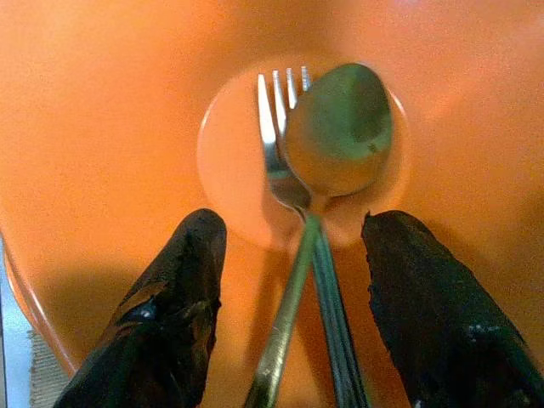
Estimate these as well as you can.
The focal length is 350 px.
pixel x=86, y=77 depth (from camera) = 12.3 centimeters
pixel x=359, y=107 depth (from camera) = 13.0 centimeters
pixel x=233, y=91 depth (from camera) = 15.0 centimeters
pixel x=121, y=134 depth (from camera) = 12.8 centimeters
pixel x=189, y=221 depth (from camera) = 9.0 centimeters
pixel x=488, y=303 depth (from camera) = 6.3 centimeters
